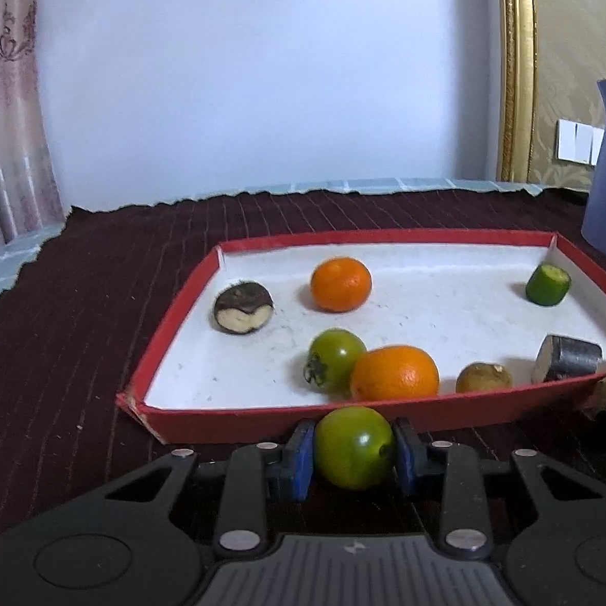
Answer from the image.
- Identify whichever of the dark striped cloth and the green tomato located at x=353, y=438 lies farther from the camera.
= dark striped cloth
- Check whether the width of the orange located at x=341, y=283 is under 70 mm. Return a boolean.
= true
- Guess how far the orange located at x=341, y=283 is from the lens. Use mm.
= 265
